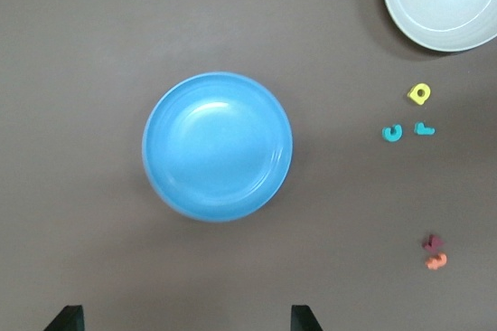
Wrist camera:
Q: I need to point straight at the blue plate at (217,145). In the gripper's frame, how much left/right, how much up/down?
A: right by 1.9 cm, up by 8.2 cm
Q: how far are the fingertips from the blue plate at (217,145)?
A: 33.3 cm
